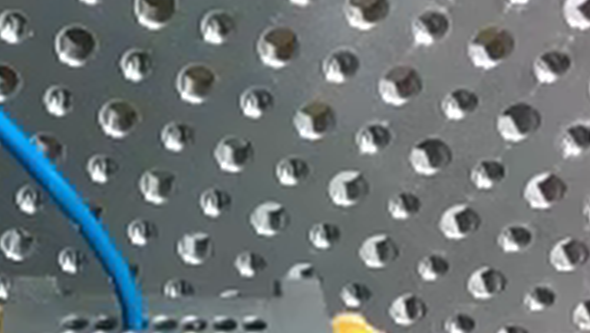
Looking through the camera, the spot at <561, 44> is about 22 cm away.
Looking through the camera, the spot at <430, 51> is about 22 cm away.
Looking through the camera, the spot at <130, 163> is about 23 cm away.
Looking through the camera, the spot at <535, 120> is about 23 cm away.
Looking through the camera, the spot at <275, 153> is about 23 cm away.
Looking through the camera, the spot at <400, 278> is about 25 cm away.
The distance separating the spot at <130, 163> and the spot at <430, 51> is roughly 7 cm.
